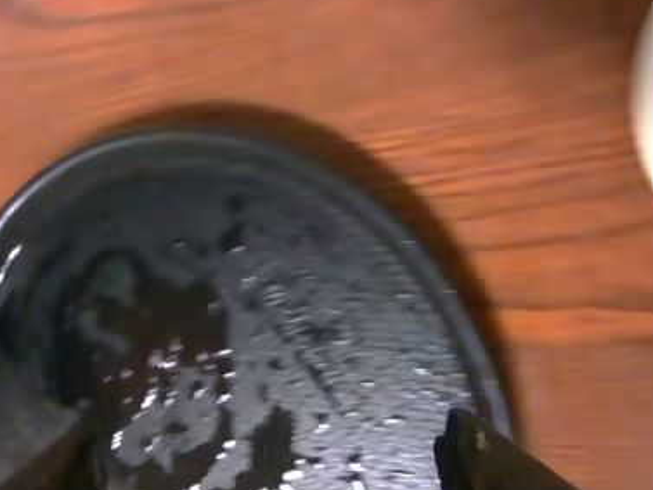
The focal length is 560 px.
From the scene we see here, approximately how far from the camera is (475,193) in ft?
0.918

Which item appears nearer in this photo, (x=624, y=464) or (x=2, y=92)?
(x=624, y=464)

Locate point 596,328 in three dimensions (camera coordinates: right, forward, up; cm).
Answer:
(11.9, 26.5, -3.7)

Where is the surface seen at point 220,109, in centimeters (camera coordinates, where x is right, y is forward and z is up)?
(-6.1, 31.7, 7.7)

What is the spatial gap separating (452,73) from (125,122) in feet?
0.625

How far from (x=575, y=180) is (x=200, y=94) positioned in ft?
0.658

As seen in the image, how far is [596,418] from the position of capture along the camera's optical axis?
26.5cm

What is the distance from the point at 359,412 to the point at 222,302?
0.095 metres

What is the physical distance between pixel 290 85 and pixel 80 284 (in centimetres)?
17.6

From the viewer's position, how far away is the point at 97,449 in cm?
33.2

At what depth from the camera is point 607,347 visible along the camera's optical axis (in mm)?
264

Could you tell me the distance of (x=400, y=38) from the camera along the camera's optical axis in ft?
0.952

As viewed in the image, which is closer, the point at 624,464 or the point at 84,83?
the point at 624,464

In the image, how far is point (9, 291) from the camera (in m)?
0.347

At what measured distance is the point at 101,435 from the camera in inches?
13.10

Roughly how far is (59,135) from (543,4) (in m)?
0.284

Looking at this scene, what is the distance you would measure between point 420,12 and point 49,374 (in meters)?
0.305

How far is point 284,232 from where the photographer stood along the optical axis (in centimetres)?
30.1

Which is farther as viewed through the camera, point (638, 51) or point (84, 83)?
point (84, 83)

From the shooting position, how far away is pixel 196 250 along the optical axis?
315mm

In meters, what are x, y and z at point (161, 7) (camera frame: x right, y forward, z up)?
(-0.098, 0.327, 0.141)
